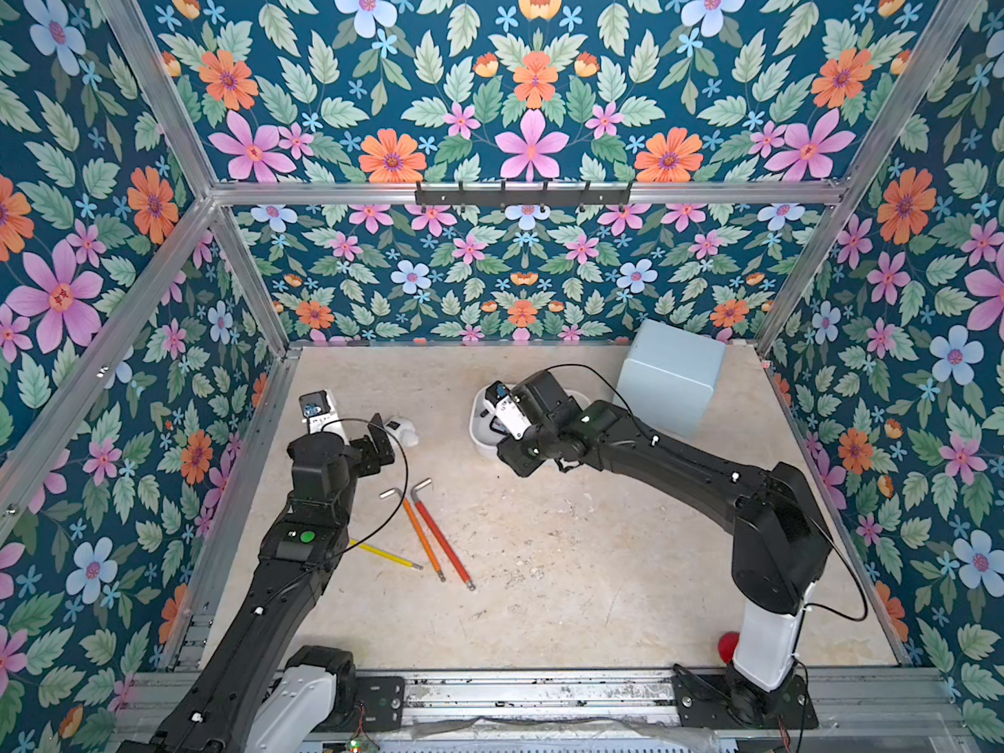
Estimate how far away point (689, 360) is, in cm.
98.7
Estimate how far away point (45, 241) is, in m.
0.63
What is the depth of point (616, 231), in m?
1.04
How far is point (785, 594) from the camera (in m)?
0.48
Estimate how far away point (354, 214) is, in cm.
99.8
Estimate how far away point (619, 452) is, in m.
0.60
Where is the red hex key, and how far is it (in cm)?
(415, 491), 97.7 cm
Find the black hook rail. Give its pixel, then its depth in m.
(462, 198), 0.940 m
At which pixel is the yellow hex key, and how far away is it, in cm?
(387, 557), 89.8 cm
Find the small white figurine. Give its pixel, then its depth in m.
(406, 434), 1.018 m
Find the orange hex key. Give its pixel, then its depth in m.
(420, 531), 0.927 m
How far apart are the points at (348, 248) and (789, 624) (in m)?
0.98
